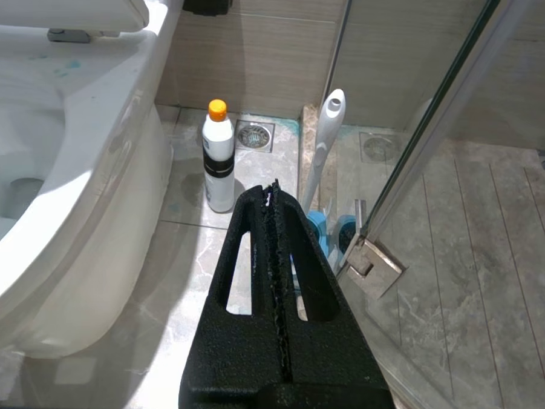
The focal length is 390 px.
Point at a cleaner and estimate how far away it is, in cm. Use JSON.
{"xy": [218, 158], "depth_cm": 74.7}
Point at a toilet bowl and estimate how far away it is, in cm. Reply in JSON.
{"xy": [81, 139], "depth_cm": 46.5}
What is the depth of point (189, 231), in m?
0.871
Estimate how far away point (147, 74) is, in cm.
54.6
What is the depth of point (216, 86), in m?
1.004
